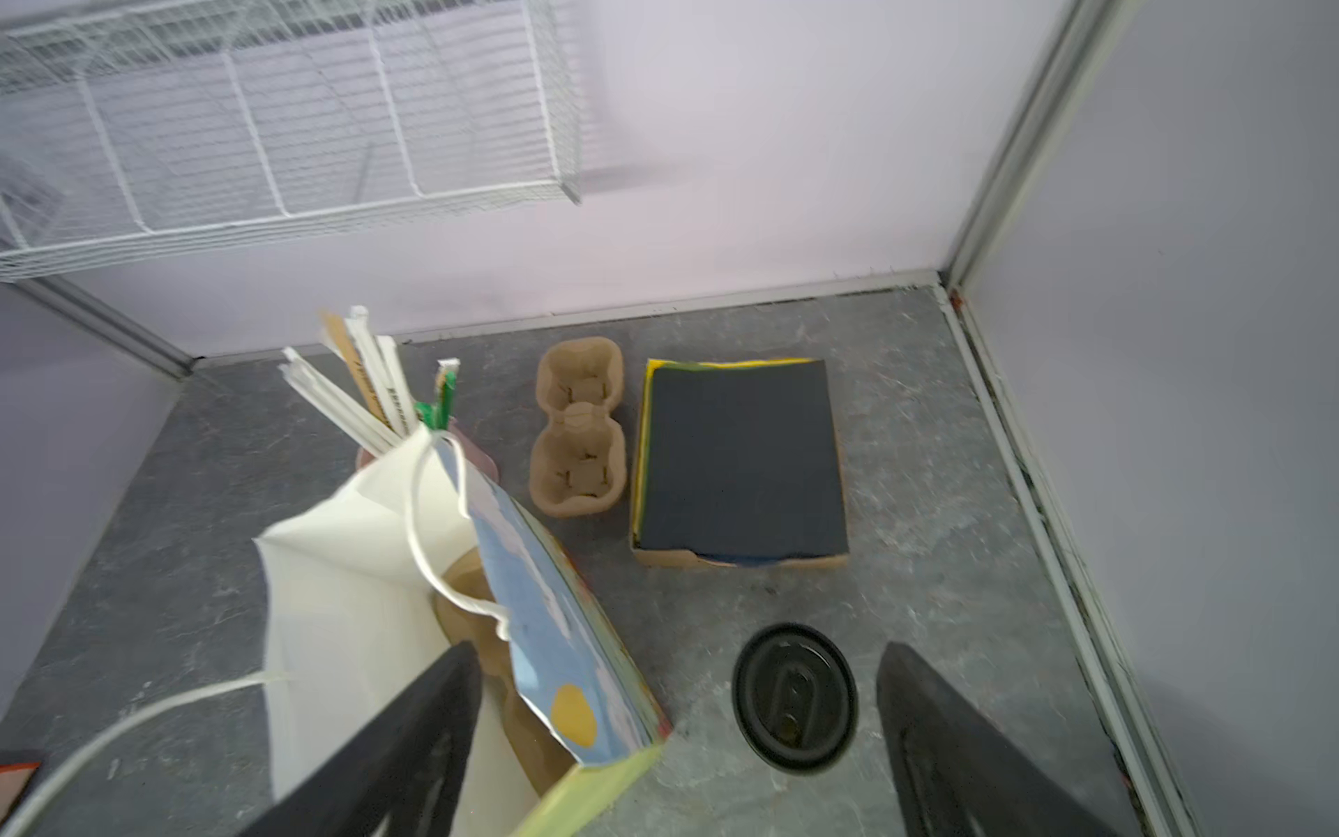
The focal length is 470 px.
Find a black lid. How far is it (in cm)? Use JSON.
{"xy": [792, 672], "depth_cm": 33.8}
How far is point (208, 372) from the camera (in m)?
0.722
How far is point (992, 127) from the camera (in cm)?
50.5
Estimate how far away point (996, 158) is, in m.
0.528
